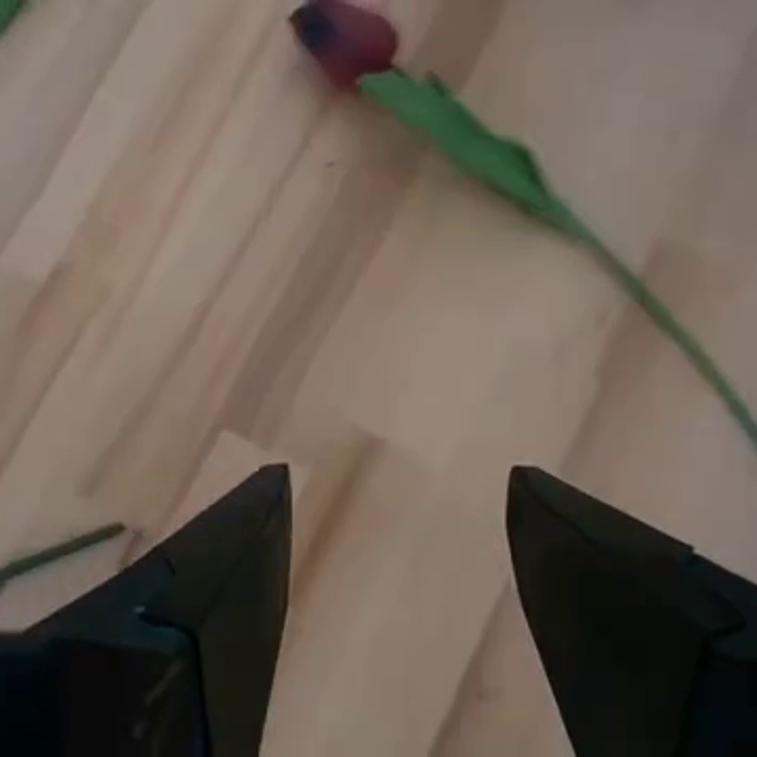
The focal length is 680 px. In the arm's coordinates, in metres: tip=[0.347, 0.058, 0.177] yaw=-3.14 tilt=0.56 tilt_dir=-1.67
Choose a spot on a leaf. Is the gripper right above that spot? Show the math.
Leaf: at (469, 139)
Where the gripper would land: (346, 518)
Offset right in the image ~ 0.054 m
Offset up in the image ~ 0.163 m
Image right, in the arm's axes = (cos(yaw), sin(yaw)) = (cos(-3.14), sin(-3.14)) = (-1.000, -0.002)
Image up, in the arm's axes = (-sin(yaw), cos(yaw)) = (0.002, -1.000)
Move = offset right * image right + offset up * image up = 0.054 * (-1.000, -0.002) + 0.163 * (0.002, -1.000) = (-0.054, -0.163) m
Goal = tip + move = (0.347, 0.058) + (-0.054, -0.163) = (0.293, -0.105) m
Length of the move = sqrt((-0.054)**2 + (-0.163)**2) = 0.172 m
Lined up (within 0.02 m)? 0.172 >= 0.02, so no
